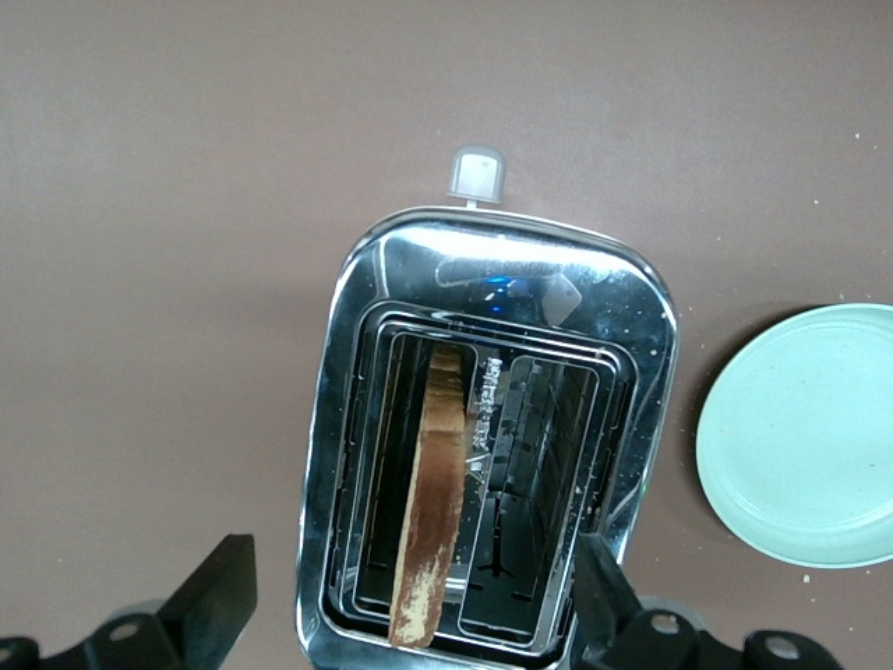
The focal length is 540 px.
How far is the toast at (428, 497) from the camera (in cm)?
19.6
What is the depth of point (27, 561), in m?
0.495
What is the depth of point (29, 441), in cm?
46.9
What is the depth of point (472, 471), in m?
0.237
